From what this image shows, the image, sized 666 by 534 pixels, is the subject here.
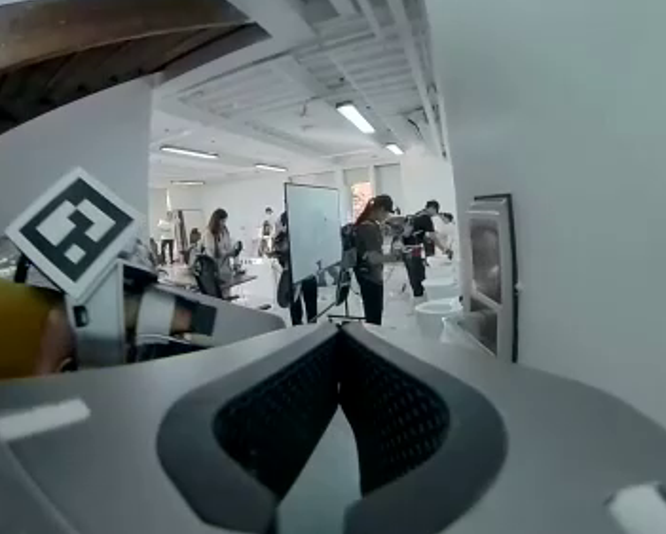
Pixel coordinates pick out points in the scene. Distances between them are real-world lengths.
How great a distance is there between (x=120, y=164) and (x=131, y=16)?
63.15 inches

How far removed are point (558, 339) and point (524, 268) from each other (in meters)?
0.063

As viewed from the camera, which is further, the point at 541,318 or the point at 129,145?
the point at 129,145

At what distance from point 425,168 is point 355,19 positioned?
2807 millimetres

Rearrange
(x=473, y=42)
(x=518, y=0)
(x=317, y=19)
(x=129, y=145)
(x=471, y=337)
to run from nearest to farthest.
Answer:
(x=518, y=0) → (x=473, y=42) → (x=471, y=337) → (x=317, y=19) → (x=129, y=145)

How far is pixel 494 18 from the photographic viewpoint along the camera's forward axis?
16.0 cm

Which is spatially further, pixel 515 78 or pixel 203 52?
pixel 203 52

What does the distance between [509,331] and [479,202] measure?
130 mm

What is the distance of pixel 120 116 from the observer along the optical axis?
6.055ft

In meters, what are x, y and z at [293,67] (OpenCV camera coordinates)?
(-0.357, -1.640, 1.995)

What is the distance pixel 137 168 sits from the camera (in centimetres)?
208.3

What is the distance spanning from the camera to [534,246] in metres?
0.196

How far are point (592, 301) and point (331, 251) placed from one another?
3031 millimetres

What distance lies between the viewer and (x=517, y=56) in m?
0.154

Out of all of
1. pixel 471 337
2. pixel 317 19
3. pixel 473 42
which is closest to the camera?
pixel 473 42

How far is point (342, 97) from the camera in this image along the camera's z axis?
2.701m

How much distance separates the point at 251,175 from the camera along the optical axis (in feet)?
12.244

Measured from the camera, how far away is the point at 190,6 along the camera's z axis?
0.885 m

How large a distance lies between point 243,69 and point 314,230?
162.2 cm

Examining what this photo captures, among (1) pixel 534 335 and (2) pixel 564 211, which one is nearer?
(2) pixel 564 211

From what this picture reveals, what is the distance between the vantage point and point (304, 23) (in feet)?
4.460

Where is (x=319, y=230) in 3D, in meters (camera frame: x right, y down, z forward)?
(-0.138, -0.365, 2.937)

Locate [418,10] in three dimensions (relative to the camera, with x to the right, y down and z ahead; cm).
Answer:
(49.4, -143.0, 116.3)
